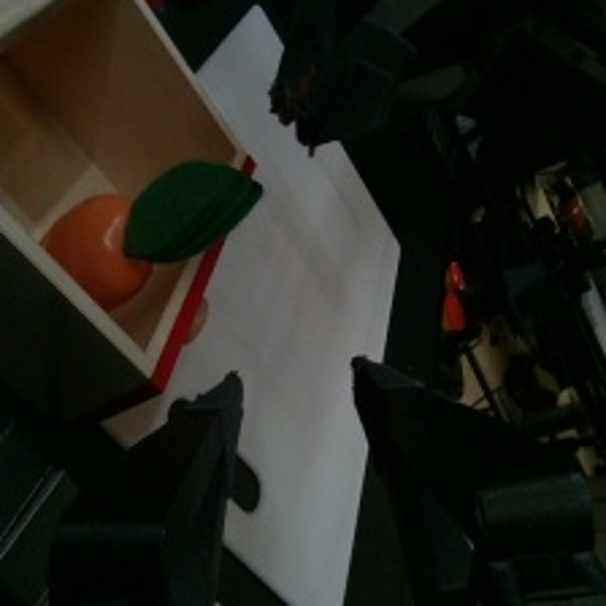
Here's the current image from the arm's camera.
### Which one's further back, the surface at (x=139, y=41) or the surface at (x=252, y=255)?
The surface at (x=252, y=255).

### Which one's further back, the surface at (x=31, y=537) or the surface at (x=201, y=112)?
The surface at (x=201, y=112).

### Which one's further back, the surface at (x=174, y=71) or the surface at (x=282, y=361)?
The surface at (x=282, y=361).

### Any idea how far the surface at (x=201, y=112) is from the surface at (x=98, y=447) in m?
0.147 m.

### Tell me how far into the scene the surface at (x=98, y=447) sits, measured from the camera. Give it in m.
0.228 m.

### Between the surface at (x=139, y=41) and the surface at (x=174, y=71), how far is it in m?
0.019 m.

